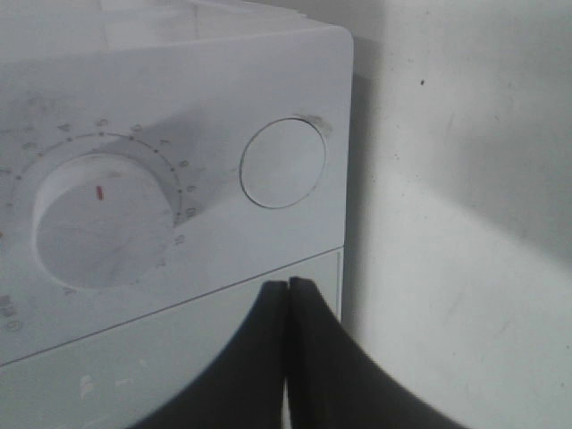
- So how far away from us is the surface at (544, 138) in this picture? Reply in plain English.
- It's about 4.8 in away.
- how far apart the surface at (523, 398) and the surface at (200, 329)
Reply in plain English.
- Around 4.6 in.
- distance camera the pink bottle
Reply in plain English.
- There isn't a pink bottle in this view.
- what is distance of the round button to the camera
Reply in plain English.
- Estimated at 6.4 in.
